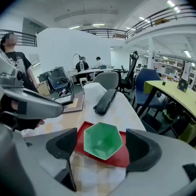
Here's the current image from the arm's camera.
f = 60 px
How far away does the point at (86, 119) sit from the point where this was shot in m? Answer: 0.24
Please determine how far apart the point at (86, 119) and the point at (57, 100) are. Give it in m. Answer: 0.24
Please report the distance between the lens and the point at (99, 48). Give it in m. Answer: 2.19
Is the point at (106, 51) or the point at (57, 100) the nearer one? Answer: point at (57, 100)
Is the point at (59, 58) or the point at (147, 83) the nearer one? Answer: point at (147, 83)
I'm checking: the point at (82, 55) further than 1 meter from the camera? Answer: Yes.
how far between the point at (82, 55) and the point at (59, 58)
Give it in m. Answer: 1.03
